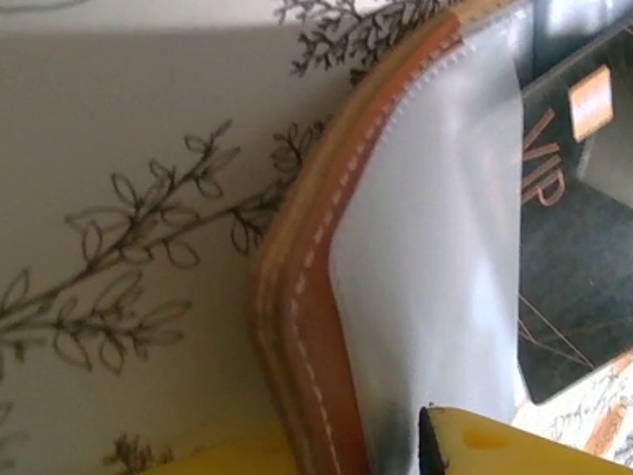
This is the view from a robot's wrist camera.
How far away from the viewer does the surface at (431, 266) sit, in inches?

about 3.8 in

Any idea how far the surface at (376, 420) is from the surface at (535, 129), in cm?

about 5.1 cm

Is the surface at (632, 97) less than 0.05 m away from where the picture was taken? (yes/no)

no

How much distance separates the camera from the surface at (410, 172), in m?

about 0.086 m

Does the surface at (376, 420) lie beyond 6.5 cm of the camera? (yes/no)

yes

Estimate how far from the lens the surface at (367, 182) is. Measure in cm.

about 7.9 cm

